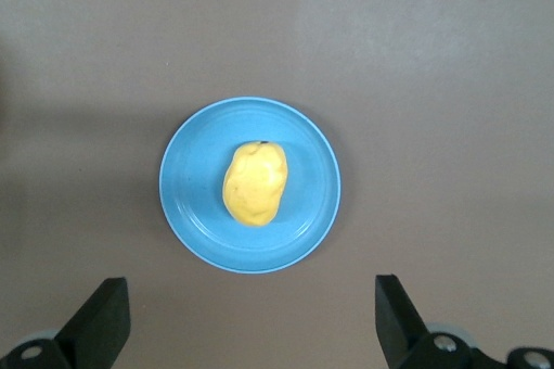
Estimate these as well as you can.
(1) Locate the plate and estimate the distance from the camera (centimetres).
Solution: <191, 195>, 47.5 cm
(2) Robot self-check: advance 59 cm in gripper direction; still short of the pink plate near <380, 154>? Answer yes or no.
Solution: I can't tell, because I don't see any pink plate.
